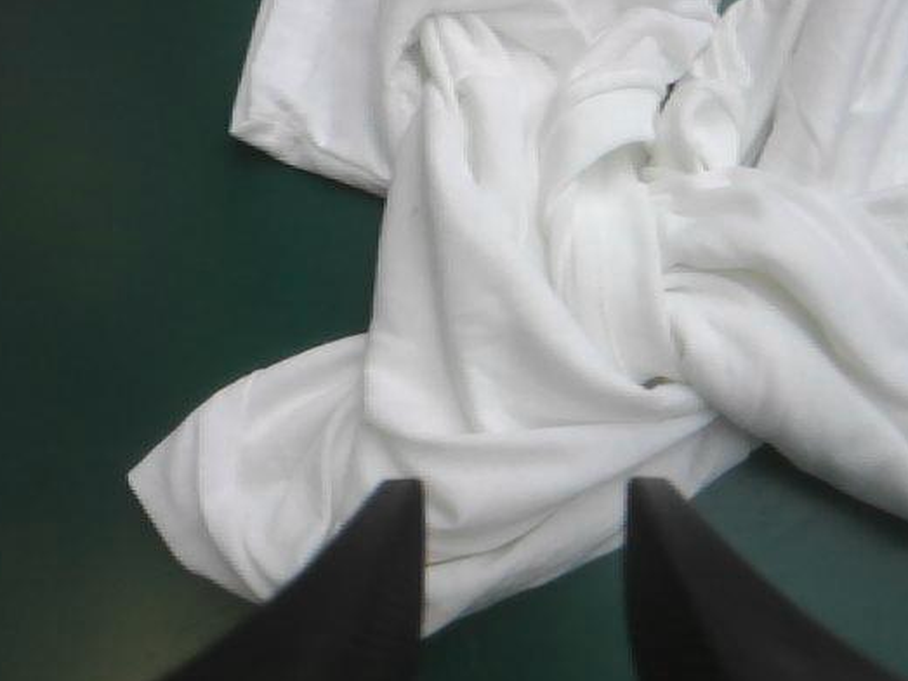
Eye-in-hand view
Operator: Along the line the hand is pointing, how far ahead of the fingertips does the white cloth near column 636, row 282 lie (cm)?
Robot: Around 12.2 cm forward.
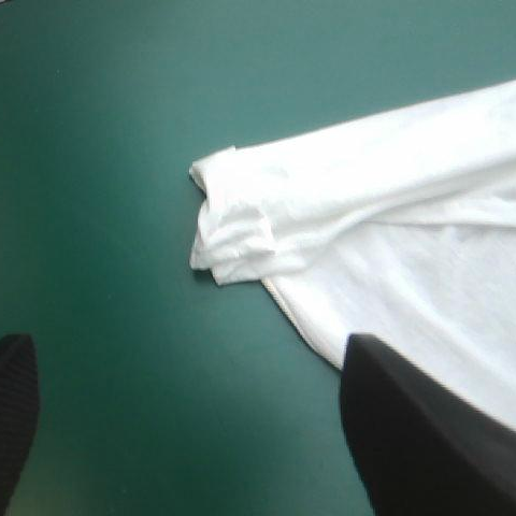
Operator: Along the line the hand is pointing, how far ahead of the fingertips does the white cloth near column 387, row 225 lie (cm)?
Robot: Around 25.1 cm forward.
